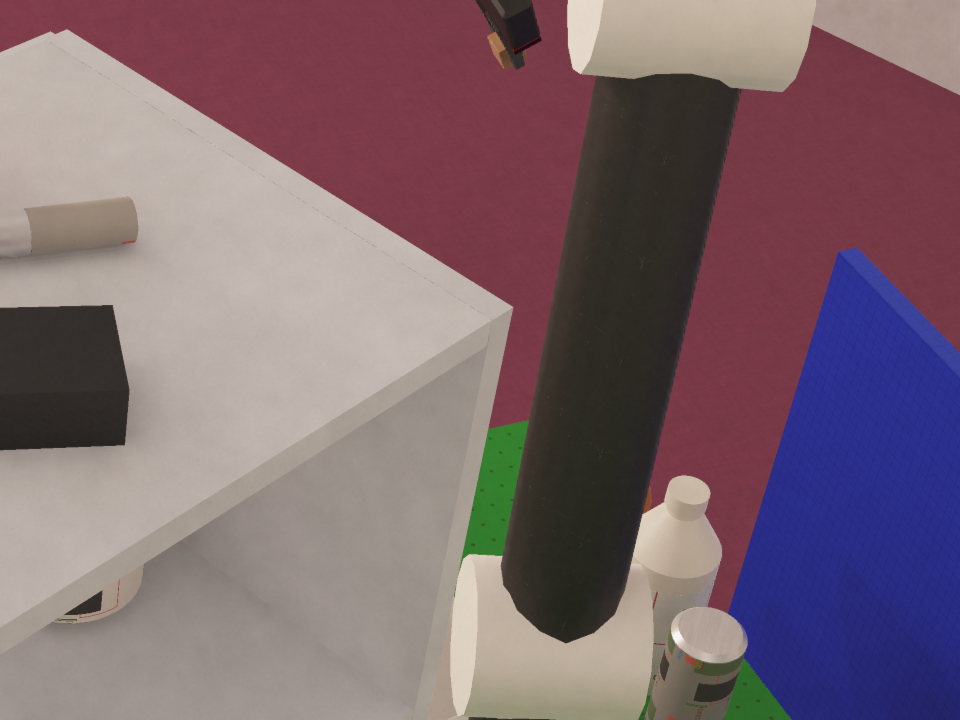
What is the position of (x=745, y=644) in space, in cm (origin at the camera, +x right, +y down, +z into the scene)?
(18.0, 19.3, 163.1)

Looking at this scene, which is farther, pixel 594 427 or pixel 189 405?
pixel 594 427

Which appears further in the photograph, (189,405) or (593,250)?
(593,250)

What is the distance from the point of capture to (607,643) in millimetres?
1508

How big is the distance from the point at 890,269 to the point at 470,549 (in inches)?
75.11

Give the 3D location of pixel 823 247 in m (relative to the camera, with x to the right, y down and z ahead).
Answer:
(0.521, -0.171, 3.655)

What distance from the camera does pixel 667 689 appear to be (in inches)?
64.78

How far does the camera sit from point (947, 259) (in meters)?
3.682

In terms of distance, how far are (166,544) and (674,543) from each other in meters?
0.890

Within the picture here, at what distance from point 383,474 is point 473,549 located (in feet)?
2.738

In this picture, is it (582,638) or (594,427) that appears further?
(582,638)

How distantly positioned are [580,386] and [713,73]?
21.6cm

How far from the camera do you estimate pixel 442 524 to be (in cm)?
101.8

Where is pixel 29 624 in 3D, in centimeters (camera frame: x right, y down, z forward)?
(-14.8, 8.7, 79.1)

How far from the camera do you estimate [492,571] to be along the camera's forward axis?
59.86 inches

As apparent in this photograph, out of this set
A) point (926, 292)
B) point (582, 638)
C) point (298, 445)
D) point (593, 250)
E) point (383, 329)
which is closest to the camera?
point (298, 445)

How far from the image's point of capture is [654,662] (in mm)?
1742

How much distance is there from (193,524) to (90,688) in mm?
249

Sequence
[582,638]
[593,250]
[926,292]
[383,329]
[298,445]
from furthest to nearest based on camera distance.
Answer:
[926,292], [582,638], [593,250], [383,329], [298,445]

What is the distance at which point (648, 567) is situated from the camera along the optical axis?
169.3 centimetres

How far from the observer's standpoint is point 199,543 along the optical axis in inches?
44.81

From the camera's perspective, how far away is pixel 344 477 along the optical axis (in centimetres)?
104.7

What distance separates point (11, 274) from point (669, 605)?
0.869 m
